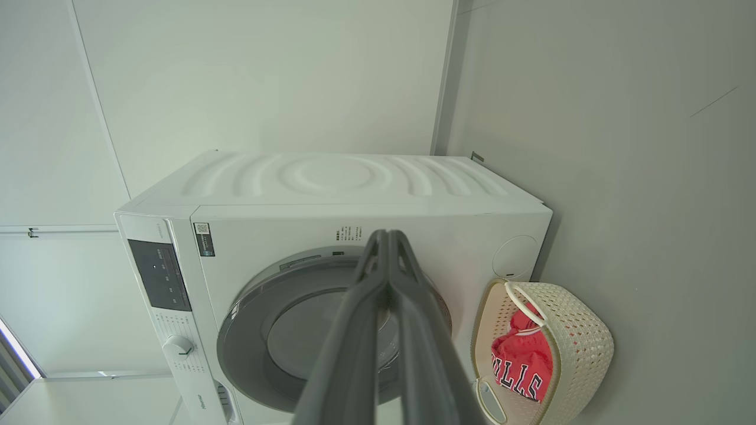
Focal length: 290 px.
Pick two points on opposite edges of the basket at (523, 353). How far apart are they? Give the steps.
True span ≈ 25.5 cm
Edges: (473, 349), (609, 361)
Span in pixels = √((609 - 473)² + (361 - 349)²) = 137 px
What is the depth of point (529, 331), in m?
0.527
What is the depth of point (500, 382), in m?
0.576
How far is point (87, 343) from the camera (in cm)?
123.6
